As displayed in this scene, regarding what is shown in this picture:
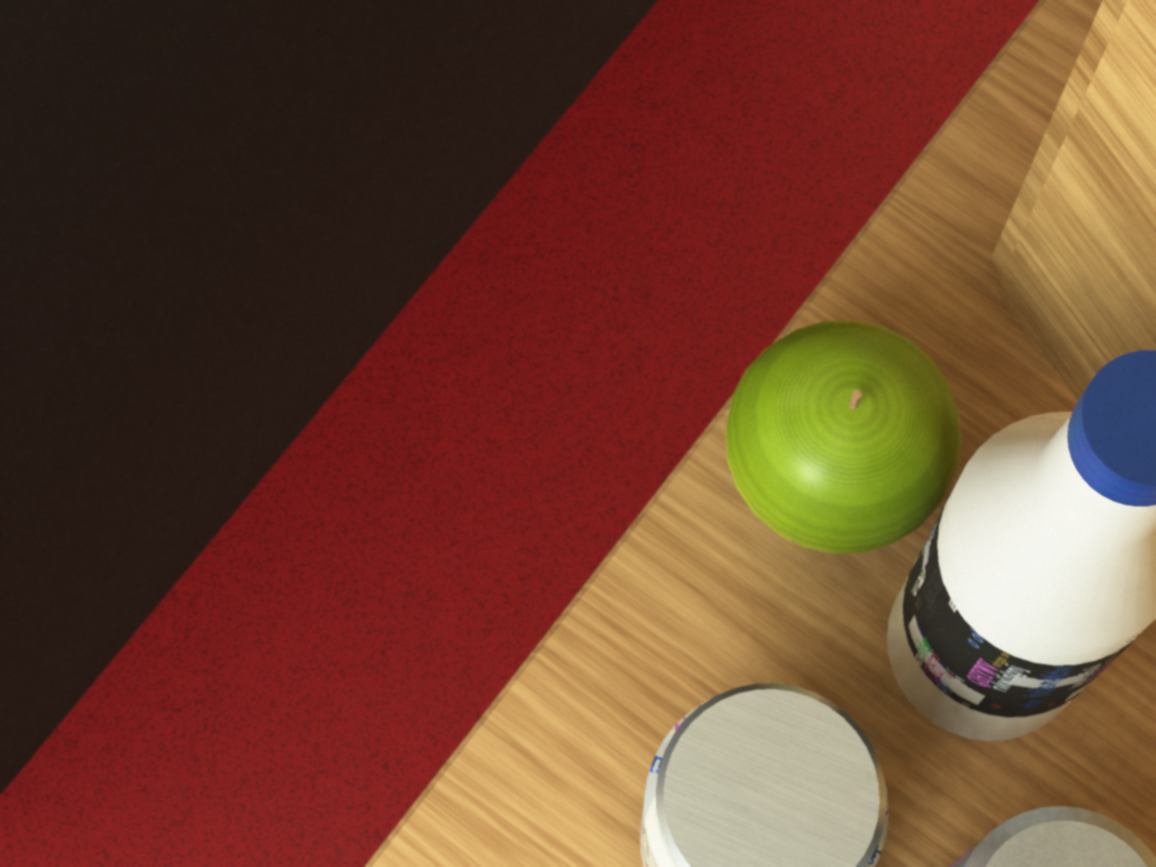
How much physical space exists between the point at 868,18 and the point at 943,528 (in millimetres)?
1198

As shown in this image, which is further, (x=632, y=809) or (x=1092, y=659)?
(x=632, y=809)

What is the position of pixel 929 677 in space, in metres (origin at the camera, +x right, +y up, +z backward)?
(0.099, -0.069, -0.695)

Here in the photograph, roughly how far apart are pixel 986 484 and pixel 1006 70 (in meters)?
0.241

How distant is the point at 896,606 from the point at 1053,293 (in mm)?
104

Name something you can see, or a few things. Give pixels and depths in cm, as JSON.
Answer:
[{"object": "bottle", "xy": [1036, 564], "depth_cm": 57.8}]

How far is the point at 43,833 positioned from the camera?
1605 mm

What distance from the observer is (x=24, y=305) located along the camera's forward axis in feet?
3.824

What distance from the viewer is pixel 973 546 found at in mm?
597

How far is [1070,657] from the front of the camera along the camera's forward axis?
611 mm

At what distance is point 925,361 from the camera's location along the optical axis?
0.710 m

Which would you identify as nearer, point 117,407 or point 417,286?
point 117,407

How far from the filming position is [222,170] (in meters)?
1.270

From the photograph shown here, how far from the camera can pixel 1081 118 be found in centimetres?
64.1

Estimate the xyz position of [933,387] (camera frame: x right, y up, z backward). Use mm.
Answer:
(102, 13, -706)

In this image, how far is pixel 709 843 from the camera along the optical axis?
629mm

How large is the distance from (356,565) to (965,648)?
3.424 feet

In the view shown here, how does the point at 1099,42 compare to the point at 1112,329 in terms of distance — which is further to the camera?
the point at 1112,329
